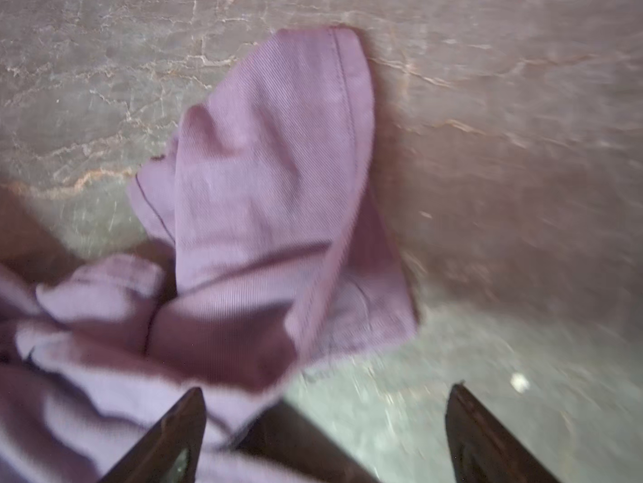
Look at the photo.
- Depth reading at the spot at (148, 286) (cm)?
- ~19.8 centimeters
- Say the depth of the spot at (176, 101). In cm, please.
- ~25.7 centimeters
- Depth reading at the spot at (394, 53) (cm)?
- ~21.5 centimeters
